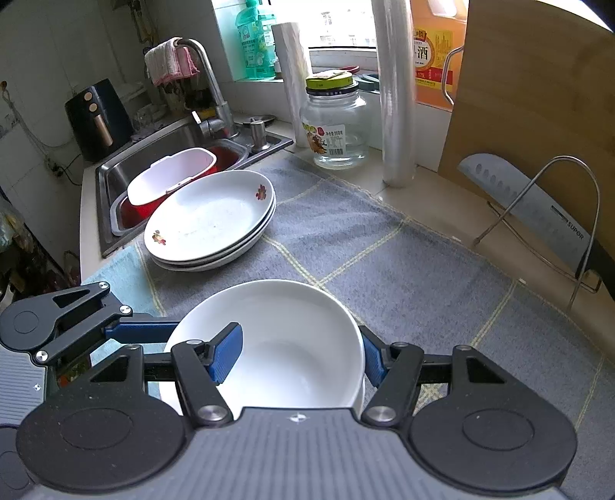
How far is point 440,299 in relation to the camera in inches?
10.04

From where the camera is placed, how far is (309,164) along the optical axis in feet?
1.547

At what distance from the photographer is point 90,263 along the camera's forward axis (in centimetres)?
41.2

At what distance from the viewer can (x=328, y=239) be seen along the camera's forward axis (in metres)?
0.331

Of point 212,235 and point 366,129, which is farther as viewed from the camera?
point 366,129

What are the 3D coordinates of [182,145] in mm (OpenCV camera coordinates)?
(-426, -430, 926)

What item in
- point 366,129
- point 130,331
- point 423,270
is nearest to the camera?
point 130,331

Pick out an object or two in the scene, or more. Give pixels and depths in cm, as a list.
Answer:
- steel sink (154, 154): 88.4 cm
- grey checked cloth (384, 246): 31.4 cm

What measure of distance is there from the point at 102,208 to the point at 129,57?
1.187 meters

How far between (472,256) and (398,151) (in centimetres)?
17.3

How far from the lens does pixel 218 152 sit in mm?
618

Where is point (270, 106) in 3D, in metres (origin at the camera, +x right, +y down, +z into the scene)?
(-0.070, -0.401, 0.657)

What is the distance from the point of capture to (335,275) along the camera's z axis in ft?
0.983

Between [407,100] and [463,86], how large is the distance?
3.14 inches

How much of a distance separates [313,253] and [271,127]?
45.1 centimetres

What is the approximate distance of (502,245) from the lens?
0.280 meters

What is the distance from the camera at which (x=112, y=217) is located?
1.732ft
